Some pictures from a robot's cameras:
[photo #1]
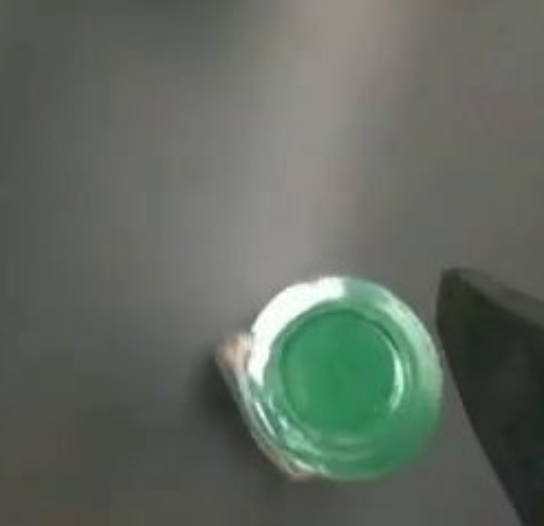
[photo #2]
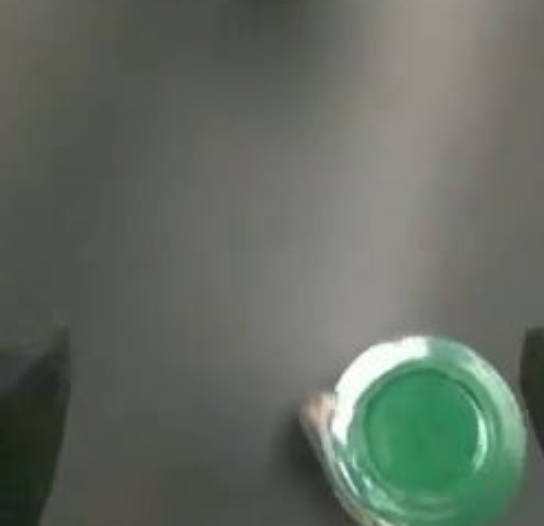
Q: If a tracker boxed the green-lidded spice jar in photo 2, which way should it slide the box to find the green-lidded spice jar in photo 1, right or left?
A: left
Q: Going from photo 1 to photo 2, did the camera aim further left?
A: yes
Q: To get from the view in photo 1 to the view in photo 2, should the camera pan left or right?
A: left
